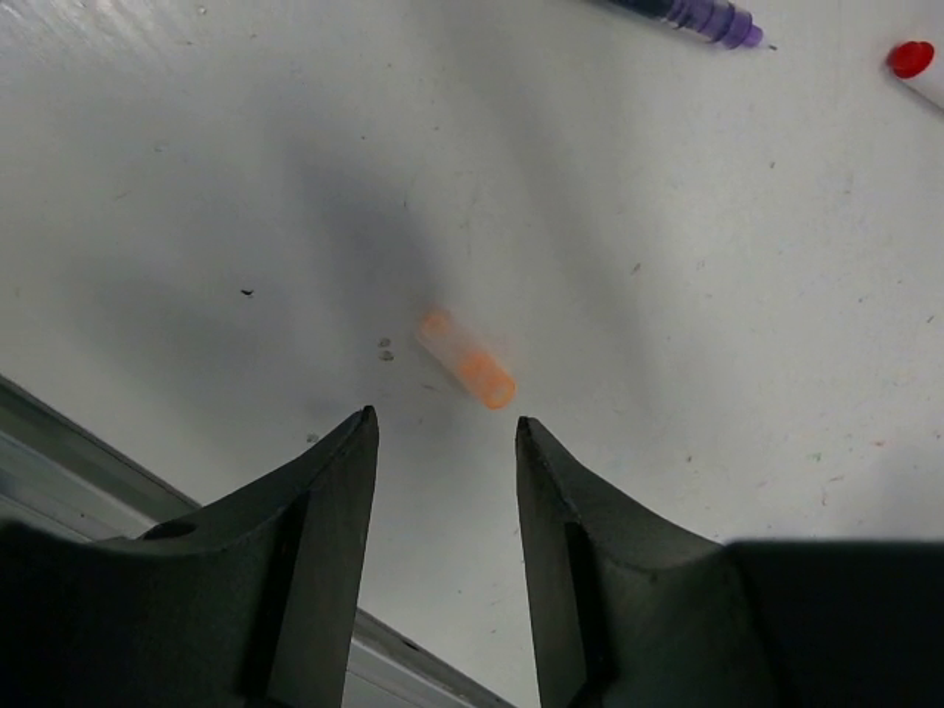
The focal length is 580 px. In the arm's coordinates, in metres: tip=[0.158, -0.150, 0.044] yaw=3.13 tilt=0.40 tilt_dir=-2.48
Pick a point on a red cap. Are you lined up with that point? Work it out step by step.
Red cap: pixel (909, 58)
Where the gripper would land: (412, 343)
Offset right in the picture: about 0.145 m
Offset up in the picture: about 0.076 m
Picture right, in the arm's axes = (cos(yaw), sin(yaw)) = (cos(3.13), sin(3.13)) = (-1.000, 0.012)
Picture up, in the arm's axes = (-sin(yaw), cos(yaw)) = (-0.012, -1.000)
Move = offset right * picture right + offset up * picture up = 0.145 * (-1.000, 0.012) + 0.076 * (-0.012, -1.000) = (-0.146, -0.074) m
New position = tip + move = (0.158, -0.150) + (-0.146, -0.074) = (0.012, -0.224) m
Length of the move = sqrt((-0.146)^2 + (-0.074)^2) = 0.164 m
Lined up (within 0.02 m)? 0.164 >= 0.02, so no
